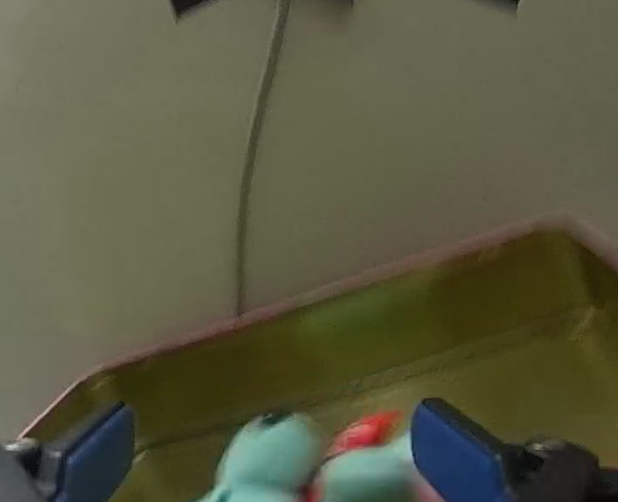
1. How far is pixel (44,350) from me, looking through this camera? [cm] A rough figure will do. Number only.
38
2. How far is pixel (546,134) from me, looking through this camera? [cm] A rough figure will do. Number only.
36
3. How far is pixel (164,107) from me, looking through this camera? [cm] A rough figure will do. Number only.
35
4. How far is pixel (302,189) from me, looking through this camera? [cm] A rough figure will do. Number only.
36
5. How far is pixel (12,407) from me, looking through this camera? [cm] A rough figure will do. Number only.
39
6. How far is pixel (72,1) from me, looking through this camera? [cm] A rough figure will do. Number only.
33
